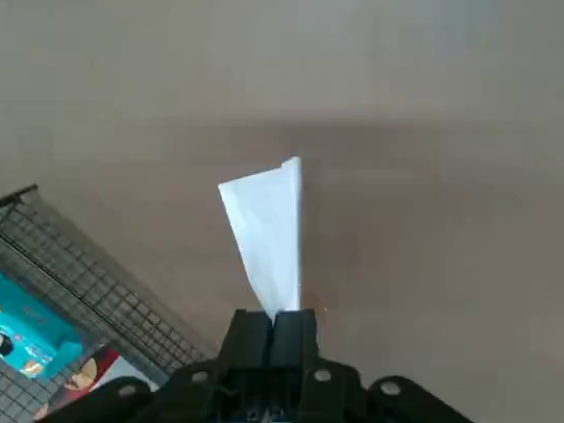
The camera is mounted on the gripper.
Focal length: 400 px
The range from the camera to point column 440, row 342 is 36 centimetres.
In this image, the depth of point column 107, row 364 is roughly 38 centimetres.
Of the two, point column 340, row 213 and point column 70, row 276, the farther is point column 70, row 276.
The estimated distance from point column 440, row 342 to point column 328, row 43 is 27 centimetres.
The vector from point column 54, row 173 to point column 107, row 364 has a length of 18 centimetres.
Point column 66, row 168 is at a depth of 35 centimetres.
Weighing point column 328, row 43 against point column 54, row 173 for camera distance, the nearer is point column 328, row 43.
